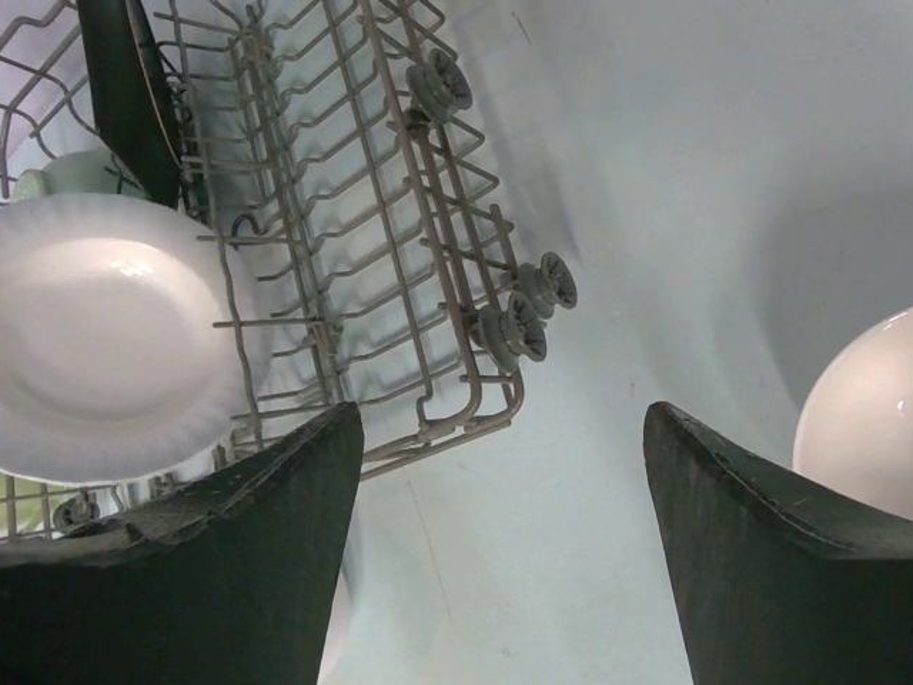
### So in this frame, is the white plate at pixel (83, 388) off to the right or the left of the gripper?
left

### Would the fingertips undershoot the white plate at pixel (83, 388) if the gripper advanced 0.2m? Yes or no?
no

